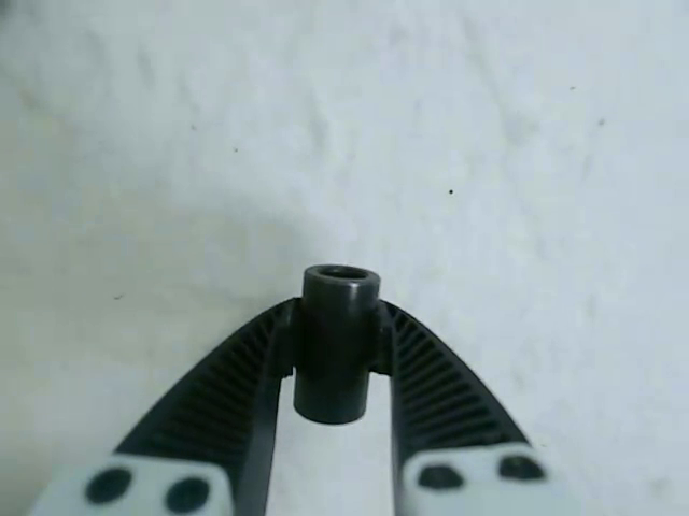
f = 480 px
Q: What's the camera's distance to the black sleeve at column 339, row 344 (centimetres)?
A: Roughly 11.9 centimetres
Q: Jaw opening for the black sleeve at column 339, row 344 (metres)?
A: Roughly 0.021 metres
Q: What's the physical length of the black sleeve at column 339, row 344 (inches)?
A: Roughly 1.6 inches
